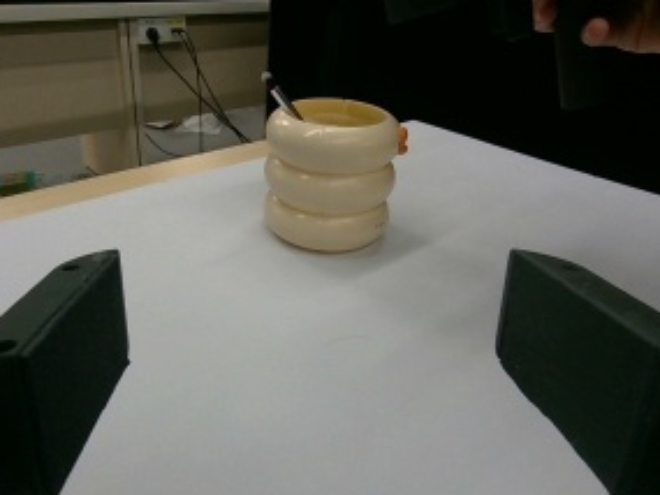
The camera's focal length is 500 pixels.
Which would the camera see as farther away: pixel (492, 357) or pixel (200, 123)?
pixel (200, 123)
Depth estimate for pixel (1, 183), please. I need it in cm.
176.3 centimetres
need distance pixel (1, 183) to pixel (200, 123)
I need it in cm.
78.7 centimetres
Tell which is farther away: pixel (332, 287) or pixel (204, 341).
pixel (332, 287)
